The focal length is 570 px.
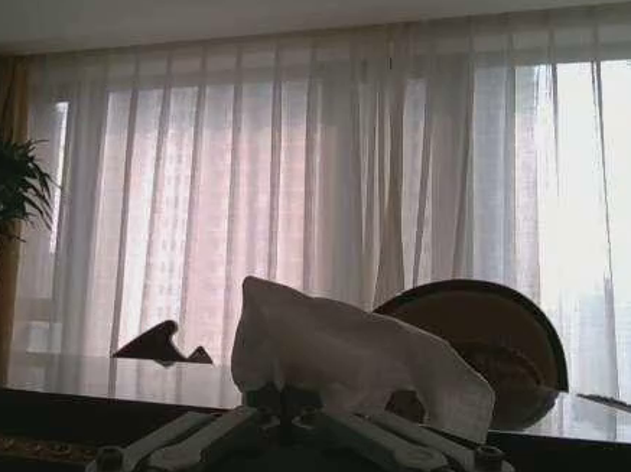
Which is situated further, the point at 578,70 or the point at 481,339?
the point at 578,70

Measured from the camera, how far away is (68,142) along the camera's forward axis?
9.617 ft

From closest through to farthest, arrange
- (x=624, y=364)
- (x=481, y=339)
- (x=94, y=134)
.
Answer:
1. (x=481, y=339)
2. (x=624, y=364)
3. (x=94, y=134)

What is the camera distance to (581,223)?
2497 millimetres

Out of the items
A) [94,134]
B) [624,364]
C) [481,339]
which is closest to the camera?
[481,339]

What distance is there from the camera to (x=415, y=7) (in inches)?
97.47

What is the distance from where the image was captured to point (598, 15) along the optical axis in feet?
8.736

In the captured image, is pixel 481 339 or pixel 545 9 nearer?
pixel 481 339

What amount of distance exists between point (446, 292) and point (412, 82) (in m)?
1.228

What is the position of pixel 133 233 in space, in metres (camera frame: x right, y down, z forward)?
(-0.915, -0.015, 2.770)

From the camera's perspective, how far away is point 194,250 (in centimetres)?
270.6

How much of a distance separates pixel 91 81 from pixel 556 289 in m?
2.498

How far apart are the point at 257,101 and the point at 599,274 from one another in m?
1.703

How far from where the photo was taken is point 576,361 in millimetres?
2372

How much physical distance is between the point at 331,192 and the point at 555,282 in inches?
40.31

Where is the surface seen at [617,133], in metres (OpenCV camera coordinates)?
(1.257, -0.426, 2.544)

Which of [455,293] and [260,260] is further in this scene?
[260,260]

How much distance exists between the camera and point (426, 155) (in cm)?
265.8

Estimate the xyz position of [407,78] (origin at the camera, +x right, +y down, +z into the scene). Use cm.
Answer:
(42.2, -72.8, 273.5)

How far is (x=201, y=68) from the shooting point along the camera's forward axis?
2.886m

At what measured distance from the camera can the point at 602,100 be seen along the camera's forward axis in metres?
2.581

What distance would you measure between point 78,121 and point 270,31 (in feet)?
3.756

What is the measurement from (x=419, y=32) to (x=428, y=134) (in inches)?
19.75
